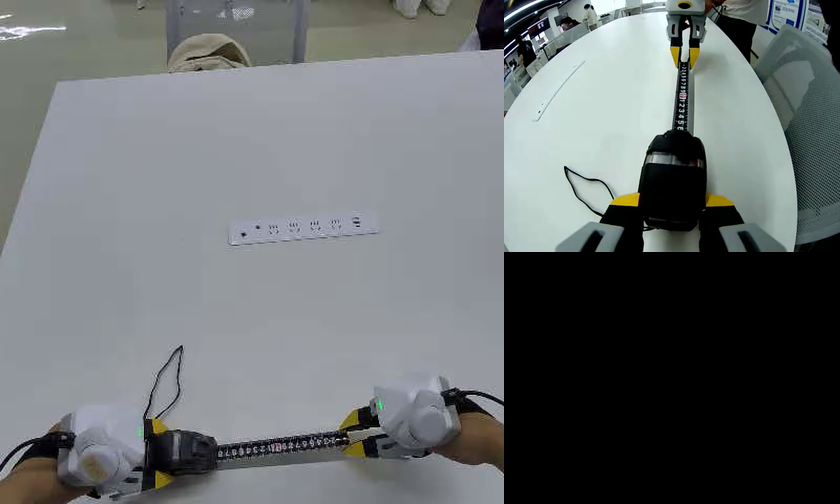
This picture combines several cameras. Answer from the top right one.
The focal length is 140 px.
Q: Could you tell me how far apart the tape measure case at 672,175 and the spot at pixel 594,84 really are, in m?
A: Around 0.320m, point to point.
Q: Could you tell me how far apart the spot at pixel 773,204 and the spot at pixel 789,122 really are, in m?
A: Around 0.202m, point to point.
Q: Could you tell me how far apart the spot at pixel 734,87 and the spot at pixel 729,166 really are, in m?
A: Around 0.177m, point to point.
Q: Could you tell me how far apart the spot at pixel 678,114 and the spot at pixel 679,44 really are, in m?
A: Around 0.160m, point to point.
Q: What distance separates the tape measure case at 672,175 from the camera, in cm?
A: Somewhere near 8.5cm.
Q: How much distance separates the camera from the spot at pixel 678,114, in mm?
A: 211mm or so.
